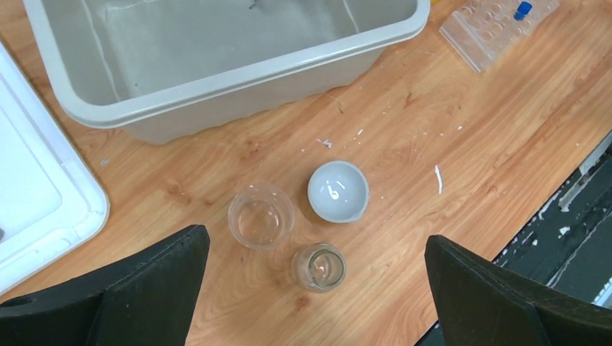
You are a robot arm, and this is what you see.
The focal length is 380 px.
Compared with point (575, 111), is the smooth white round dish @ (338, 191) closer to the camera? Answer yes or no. yes
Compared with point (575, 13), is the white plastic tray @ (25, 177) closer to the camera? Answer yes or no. yes
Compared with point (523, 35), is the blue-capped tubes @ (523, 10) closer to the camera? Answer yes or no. yes
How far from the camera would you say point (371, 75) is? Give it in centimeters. 45.3 cm
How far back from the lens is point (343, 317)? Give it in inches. 15.2 in
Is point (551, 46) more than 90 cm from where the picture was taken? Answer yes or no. no
